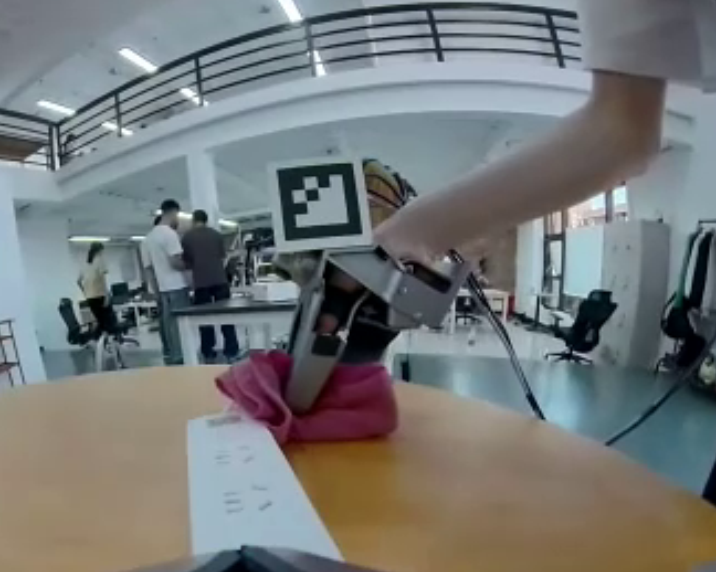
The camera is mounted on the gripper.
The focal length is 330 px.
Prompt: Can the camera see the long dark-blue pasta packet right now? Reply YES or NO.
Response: NO

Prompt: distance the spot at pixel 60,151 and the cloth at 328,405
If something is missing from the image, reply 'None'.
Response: 20.4 ft

